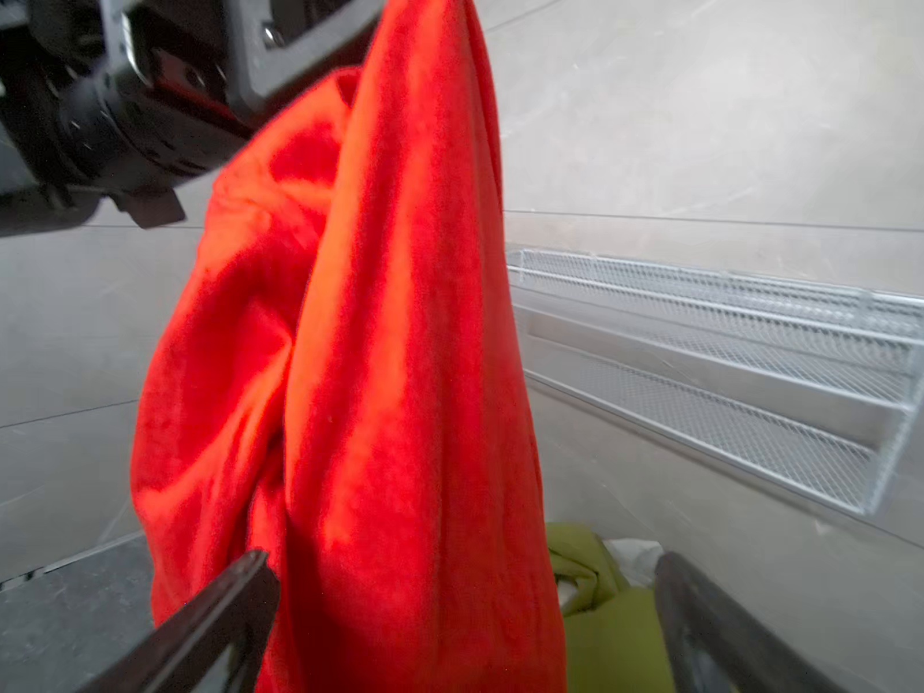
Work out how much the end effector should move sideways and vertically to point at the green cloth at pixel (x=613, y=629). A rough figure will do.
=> 142 millimetres to the right / 298 millimetres down
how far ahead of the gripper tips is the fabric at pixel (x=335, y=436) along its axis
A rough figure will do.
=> 17 millimetres
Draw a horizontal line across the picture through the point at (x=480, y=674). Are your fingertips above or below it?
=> above
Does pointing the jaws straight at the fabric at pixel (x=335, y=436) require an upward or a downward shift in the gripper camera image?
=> up
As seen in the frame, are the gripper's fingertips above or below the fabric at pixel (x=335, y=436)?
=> below
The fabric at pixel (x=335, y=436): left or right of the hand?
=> left
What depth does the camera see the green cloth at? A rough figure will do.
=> 363 millimetres
